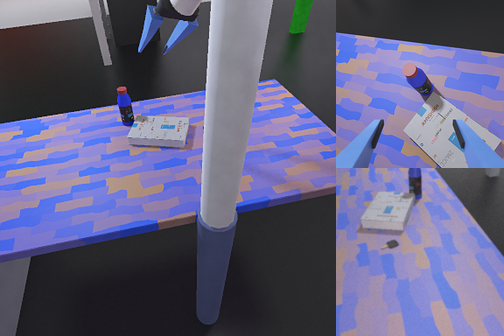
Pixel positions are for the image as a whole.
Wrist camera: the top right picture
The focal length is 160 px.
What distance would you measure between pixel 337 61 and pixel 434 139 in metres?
0.449

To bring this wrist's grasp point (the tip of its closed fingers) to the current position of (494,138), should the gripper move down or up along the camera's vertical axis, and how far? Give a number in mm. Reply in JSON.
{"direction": "down", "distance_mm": 78}

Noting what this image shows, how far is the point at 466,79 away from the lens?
1.325 feet

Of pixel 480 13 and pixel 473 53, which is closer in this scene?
pixel 473 53

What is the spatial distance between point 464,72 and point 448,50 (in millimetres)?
84

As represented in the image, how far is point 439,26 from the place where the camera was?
1295 millimetres

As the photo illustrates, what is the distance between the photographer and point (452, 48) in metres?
0.446

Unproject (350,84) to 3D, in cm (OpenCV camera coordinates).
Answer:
(-23.2, 0.1, 51.5)

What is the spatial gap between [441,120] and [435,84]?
4.18 inches

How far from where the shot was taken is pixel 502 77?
1.245 feet

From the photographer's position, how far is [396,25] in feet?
4.727

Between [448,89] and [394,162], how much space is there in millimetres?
230

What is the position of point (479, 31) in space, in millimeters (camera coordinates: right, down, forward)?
(446, -400, 1173)

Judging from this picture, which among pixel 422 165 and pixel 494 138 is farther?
pixel 422 165

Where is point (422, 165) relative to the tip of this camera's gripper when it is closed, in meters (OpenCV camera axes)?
(0.008, 0.159, 0.229)

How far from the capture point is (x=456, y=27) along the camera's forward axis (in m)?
1.241

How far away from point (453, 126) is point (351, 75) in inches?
18.66

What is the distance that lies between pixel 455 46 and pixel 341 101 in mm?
930

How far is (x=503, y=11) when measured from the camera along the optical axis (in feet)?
3.823

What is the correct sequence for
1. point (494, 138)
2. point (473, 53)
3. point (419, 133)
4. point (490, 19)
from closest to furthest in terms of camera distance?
point (494, 138) → point (419, 133) → point (473, 53) → point (490, 19)

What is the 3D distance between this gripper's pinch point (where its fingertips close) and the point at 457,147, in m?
0.233

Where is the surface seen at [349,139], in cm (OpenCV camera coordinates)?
(-20.2, 16.1, 44.7)

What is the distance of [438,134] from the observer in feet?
1.155

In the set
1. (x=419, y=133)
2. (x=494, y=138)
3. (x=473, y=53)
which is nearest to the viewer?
(x=494, y=138)

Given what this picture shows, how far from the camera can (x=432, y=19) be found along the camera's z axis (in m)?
1.339

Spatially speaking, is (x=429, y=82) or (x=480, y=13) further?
(x=480, y=13)
